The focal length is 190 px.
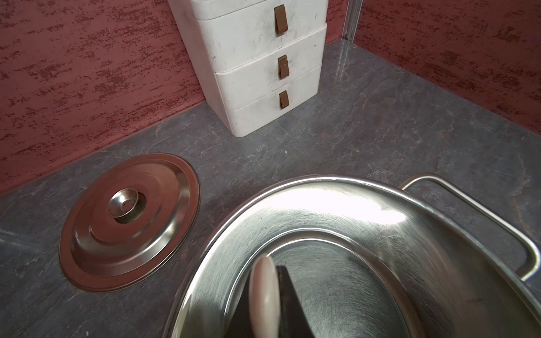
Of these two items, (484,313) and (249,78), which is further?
(249,78)

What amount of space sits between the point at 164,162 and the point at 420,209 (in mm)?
455

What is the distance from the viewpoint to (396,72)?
553mm

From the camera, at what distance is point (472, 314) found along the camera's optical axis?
0.562ft

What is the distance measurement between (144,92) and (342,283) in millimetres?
581

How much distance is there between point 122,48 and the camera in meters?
0.402

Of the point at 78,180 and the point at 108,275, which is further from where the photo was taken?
the point at 78,180

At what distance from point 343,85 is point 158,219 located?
549 mm

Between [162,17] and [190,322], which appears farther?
[162,17]

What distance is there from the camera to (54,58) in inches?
14.00

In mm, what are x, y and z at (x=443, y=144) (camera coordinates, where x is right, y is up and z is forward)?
(369, 49, 409)

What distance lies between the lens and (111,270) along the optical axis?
31.1 centimetres

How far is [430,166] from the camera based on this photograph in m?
0.384

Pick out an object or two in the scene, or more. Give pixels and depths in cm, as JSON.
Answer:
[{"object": "spoon", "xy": [264, 295], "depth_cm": 7.1}]

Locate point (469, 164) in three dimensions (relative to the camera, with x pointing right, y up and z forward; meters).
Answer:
(0.393, 0.009, 0.380)

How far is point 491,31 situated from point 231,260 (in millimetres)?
714

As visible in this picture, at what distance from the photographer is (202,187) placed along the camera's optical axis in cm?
39.6

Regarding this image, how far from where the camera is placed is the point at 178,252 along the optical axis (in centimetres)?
32.9
